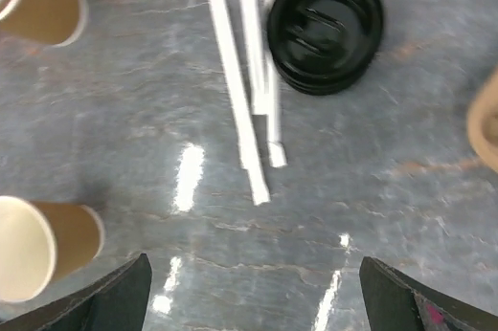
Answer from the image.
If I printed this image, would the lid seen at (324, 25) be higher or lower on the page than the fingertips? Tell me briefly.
In the image, the lid seen at (324, 25) appears higher than the fingertips.
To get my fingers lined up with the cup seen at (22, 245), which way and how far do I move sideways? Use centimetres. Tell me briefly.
Approximately 19.2 centimetres left.
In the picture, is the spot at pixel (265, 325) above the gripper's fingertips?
No.
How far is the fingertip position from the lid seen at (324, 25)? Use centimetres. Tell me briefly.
Roughly 22.8 centimetres.
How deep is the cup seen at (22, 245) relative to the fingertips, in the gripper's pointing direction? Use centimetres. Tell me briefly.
Around 9.8 centimetres to go.
